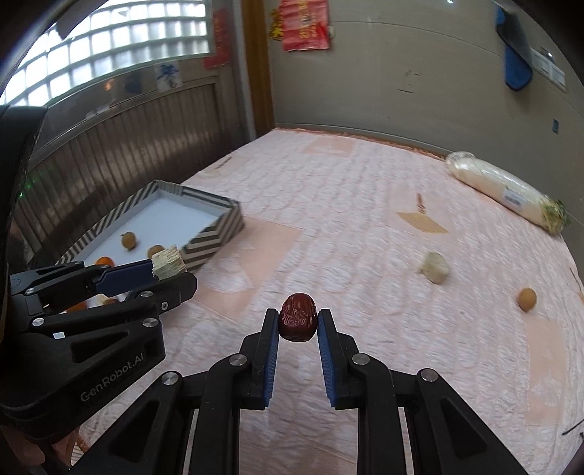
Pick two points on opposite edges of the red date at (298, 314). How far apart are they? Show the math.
True size ≈ 2.7 cm
Edge pixels: (298, 293), (298, 341)
Size in the image = 341 - 293 = 48 px
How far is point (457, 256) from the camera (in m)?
0.221
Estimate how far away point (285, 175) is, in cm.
36.9
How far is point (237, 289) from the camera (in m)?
0.208
